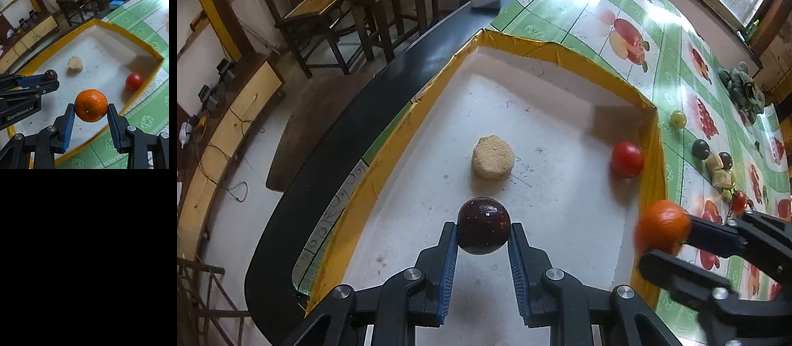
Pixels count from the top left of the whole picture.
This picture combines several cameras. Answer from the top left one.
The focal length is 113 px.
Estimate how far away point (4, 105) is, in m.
0.08
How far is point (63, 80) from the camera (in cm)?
22.9
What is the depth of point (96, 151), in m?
0.16
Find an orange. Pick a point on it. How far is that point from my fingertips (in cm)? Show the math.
Where the fingertips would meet: pixel (89, 109), depth ≈ 12.9 cm
Orange: pixel (91, 105), depth ≈ 10.8 cm
Forward = object depth − fingertip depth = 10.8 − 12.9 = -2.1 cm
Right of the fingertips ≈ 0.1 cm
Down from the fingertips ≈ -1.0 cm
Total distance = √(forward² + right² + down²) = √((-2.1)² + 0.1² + (-1.0)²) = 2.3 cm
